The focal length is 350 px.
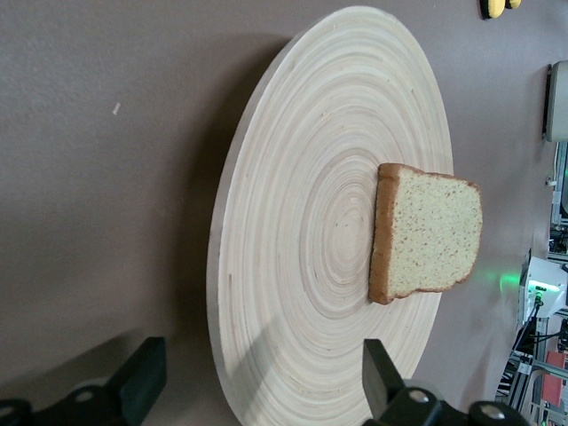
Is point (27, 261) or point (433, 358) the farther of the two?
point (433, 358)

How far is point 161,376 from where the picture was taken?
148 millimetres

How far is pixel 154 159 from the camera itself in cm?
15.2

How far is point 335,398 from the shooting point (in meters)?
0.245

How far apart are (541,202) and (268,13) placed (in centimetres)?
148.7

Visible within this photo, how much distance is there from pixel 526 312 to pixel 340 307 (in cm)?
115.9

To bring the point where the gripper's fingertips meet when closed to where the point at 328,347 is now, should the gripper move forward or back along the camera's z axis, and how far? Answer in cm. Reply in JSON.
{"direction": "forward", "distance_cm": 8.1}

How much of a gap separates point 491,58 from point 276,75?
573mm

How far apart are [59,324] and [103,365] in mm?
27

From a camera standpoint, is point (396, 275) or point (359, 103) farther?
point (396, 275)

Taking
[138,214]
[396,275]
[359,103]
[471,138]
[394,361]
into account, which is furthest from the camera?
[471,138]

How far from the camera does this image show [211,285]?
0.442 ft

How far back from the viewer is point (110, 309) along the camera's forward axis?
0.143 metres

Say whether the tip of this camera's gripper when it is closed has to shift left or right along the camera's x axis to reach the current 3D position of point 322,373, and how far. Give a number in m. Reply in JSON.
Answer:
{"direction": "right", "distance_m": 0.035}

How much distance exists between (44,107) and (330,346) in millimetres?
218

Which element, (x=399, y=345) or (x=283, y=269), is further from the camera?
(x=399, y=345)

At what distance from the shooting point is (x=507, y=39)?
0.628 meters

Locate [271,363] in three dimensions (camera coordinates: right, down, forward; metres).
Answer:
(-0.008, 0.079, 0.185)

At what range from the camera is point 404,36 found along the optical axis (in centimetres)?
24.0

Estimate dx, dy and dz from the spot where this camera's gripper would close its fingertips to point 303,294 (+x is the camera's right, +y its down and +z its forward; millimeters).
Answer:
(21, -13, 56)

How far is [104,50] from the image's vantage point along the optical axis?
5.20 inches

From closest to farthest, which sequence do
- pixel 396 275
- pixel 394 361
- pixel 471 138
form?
1. pixel 396 275
2. pixel 394 361
3. pixel 471 138

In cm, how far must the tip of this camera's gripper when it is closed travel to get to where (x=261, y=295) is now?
2.6

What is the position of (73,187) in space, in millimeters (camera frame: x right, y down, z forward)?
(-81, -11, 129)

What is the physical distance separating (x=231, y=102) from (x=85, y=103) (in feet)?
0.238

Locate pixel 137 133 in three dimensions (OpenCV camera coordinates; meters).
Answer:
(-0.063, -0.035, 0.145)

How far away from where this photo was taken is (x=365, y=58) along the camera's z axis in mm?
222
